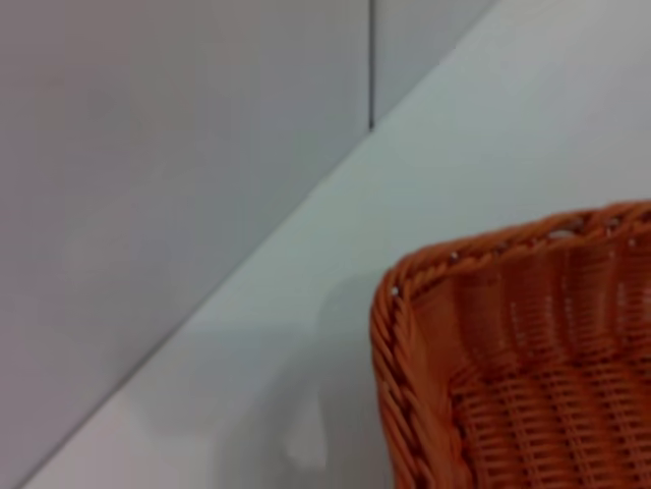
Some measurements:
How far away from the viewer does the basket at pixel x=509, y=367 sit? Measure in inches. Leave out the unit.
Answer: 12.0
What's the camera depth reading for point x=617, y=14? Measure in inches. Leave out the unit.
Answer: 16.4
Estimate how far from the lens point x=184, y=277 is. Measure in inches. Leave out the unit.
Answer: 12.4
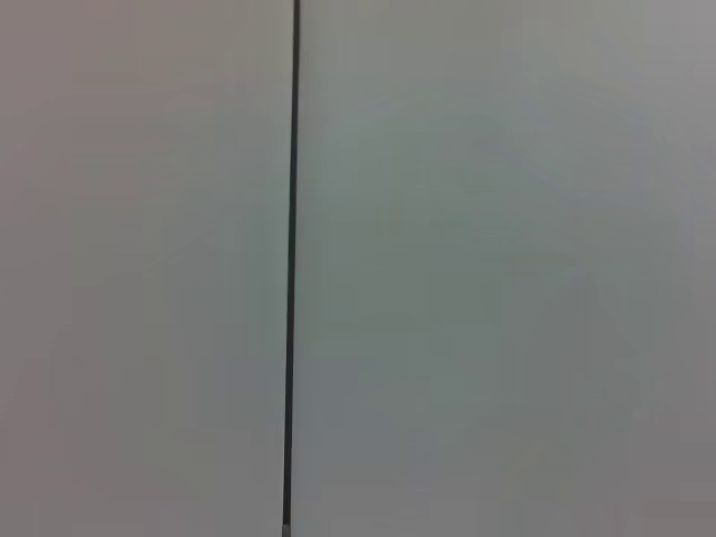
How far away from the viewer does the plain grey wall at pixel x=503, y=270 sit? Measure in inches. Leave out the unit.
Answer: 15.1
What's the camera depth reading for point x=697, y=258? Measure in inches. Leave out the unit.
Answer: 15.8
Estimate how far from the lens point x=351, y=111 is. Measure in inches. Leave out the unit.
Answer: 15.1
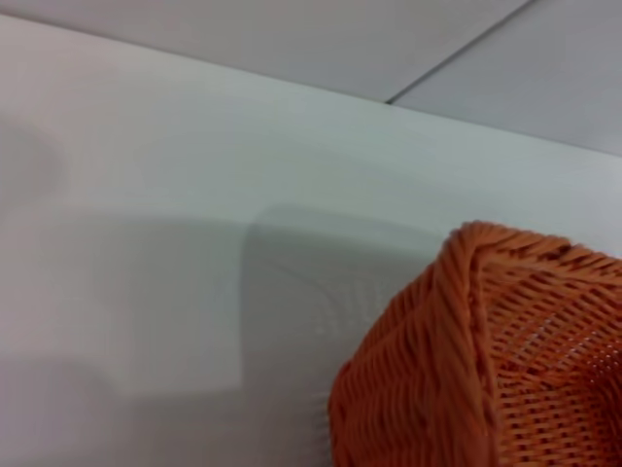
How far away from the viewer does point x=187, y=323 sit? Measure in inches. Leave out the unit.
Answer: 9.4
What's the camera depth reading for point x=551, y=100? Measure in inches. Leave out the unit.
Answer: 15.8
Estimate how far from the lens point x=166, y=305 is. Measure in inches. Leave out the unit.
Answer: 9.3
